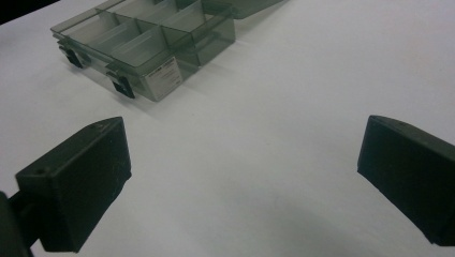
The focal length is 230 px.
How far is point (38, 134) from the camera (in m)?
0.221
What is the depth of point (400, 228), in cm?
12.0
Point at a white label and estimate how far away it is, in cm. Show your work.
Location: (163, 79)
Opposite edges: (150, 88), (179, 69)
Span in pixels = sqrt((179 - 150)^2 + (88 - 69)^2) = 35 px
Real span ≈ 3.4 cm
Depth = focal length * real span / span in pixels = 230 * 3.4 / 35 = 22.3 cm
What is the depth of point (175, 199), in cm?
15.4
